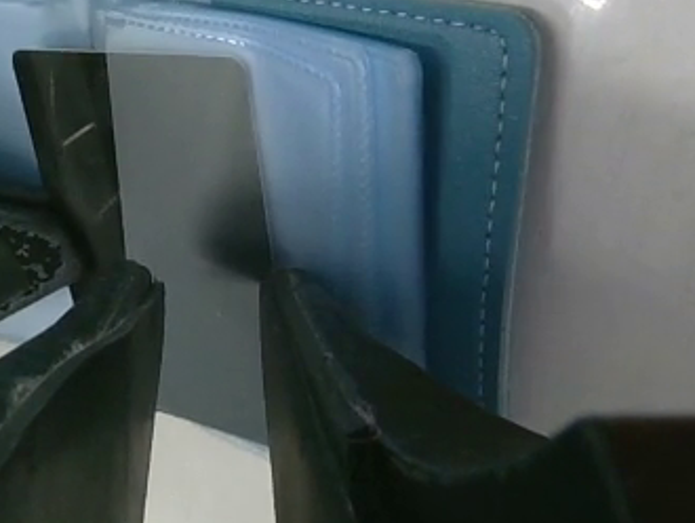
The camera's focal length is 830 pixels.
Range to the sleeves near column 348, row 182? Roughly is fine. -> 5 in
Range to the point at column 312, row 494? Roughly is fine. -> 3 in
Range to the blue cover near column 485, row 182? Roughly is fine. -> 5 in
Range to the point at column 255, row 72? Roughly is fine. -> 5 in
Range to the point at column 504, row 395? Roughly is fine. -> 6 in
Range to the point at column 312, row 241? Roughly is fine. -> 6 in
